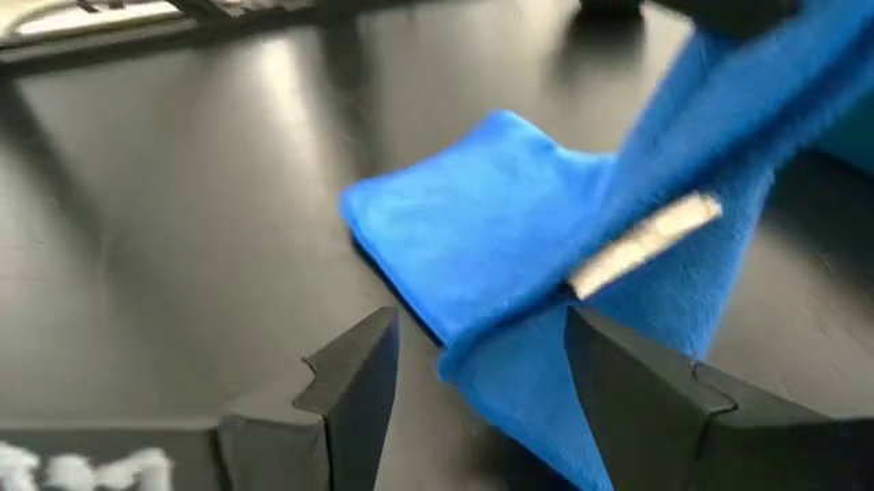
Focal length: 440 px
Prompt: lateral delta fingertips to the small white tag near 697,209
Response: 5.0 cm to the right

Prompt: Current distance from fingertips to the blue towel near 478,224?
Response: 13.9 cm

